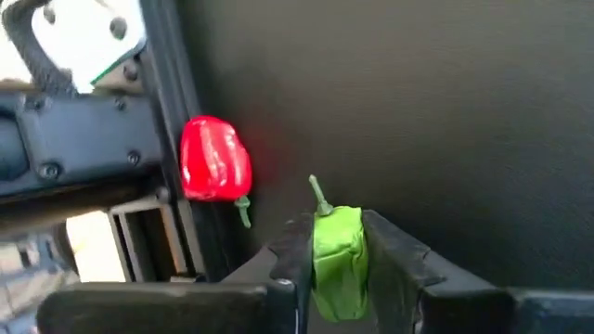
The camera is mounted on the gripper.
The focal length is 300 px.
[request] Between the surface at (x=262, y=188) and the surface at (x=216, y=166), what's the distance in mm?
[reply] 24 mm.
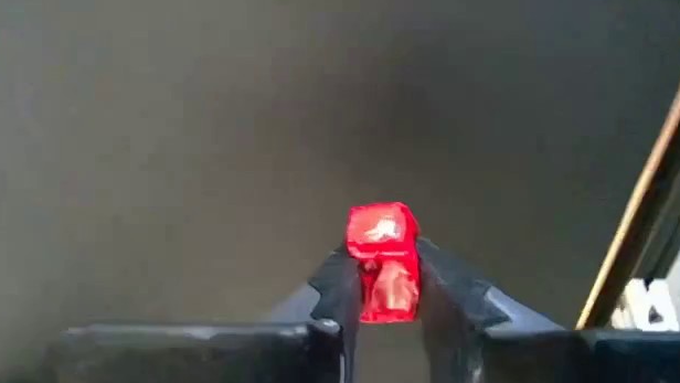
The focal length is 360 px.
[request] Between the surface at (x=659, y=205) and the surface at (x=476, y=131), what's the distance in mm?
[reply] 104 mm.
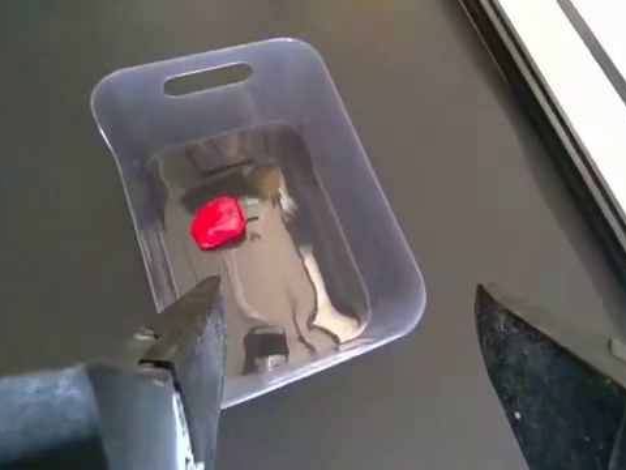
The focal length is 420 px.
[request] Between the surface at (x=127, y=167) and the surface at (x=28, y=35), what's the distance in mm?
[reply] 166 mm.
